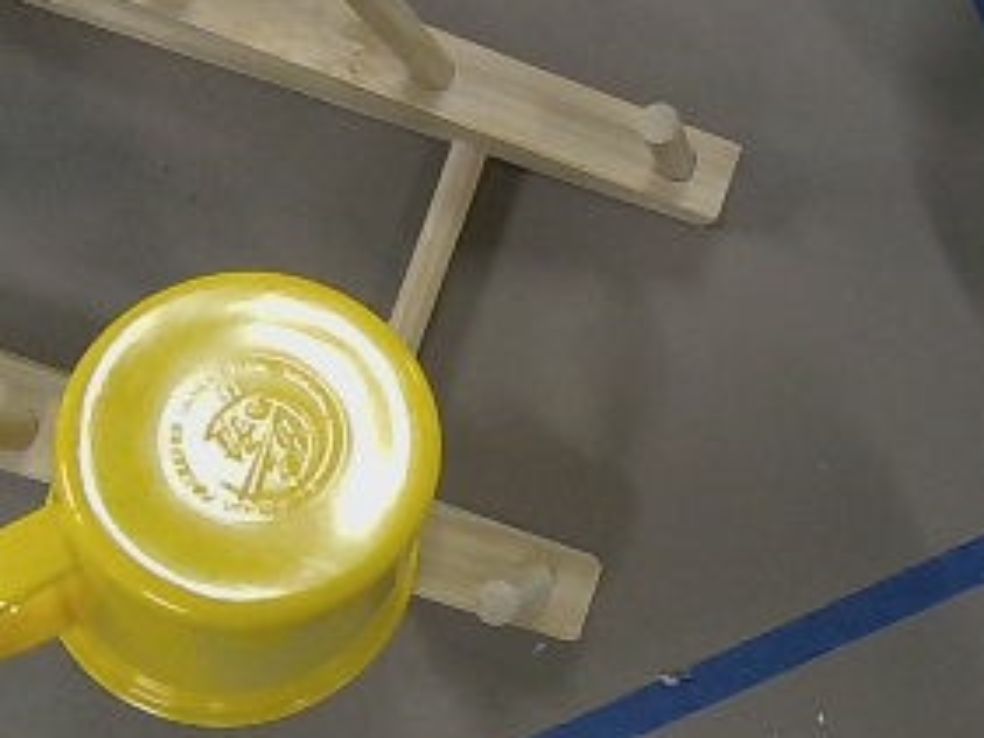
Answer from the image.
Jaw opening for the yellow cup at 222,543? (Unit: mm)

I'd estimate 63 mm.

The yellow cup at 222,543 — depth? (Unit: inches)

Depth: 10.9 in.

